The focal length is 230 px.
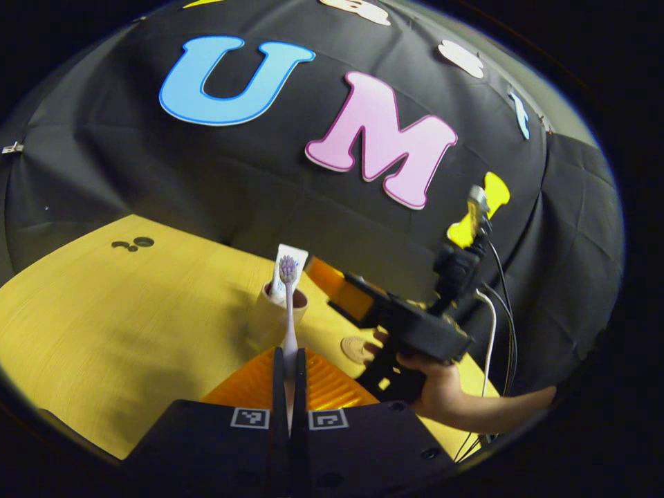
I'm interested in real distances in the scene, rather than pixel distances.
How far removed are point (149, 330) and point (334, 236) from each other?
0.486 m

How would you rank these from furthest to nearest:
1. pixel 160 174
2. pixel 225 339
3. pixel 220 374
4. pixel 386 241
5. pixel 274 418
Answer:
1. pixel 386 241
2. pixel 160 174
3. pixel 225 339
4. pixel 220 374
5. pixel 274 418

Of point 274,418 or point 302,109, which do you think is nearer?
point 274,418

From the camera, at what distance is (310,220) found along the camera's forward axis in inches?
21.61

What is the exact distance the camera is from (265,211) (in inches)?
20.28

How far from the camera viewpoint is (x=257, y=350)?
28.4 centimetres

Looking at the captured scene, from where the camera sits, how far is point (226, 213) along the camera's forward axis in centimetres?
49.8

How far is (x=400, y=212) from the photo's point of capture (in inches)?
22.82

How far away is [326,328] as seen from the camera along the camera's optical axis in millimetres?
415

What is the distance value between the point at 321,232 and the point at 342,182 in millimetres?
155

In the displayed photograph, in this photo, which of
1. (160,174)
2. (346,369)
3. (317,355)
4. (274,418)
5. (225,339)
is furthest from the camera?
(160,174)

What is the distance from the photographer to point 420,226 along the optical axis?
24.33 inches

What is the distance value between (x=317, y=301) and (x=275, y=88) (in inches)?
21.89

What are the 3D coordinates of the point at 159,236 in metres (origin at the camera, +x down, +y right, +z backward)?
(-0.040, -0.424, -0.429)

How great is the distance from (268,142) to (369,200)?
28.7cm

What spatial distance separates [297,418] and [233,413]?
1.01 inches

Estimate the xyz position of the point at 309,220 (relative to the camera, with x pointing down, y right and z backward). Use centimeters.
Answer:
(-8.2, -5.5, -54.8)

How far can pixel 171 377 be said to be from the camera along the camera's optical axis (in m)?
0.163

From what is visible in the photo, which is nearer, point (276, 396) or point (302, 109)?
point (276, 396)

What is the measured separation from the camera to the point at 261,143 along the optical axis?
416mm

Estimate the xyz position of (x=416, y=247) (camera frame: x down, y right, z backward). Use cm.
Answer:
(-0.7, 26.5, -65.6)

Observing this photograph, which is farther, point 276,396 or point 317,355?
point 317,355

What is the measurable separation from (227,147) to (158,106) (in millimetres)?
231
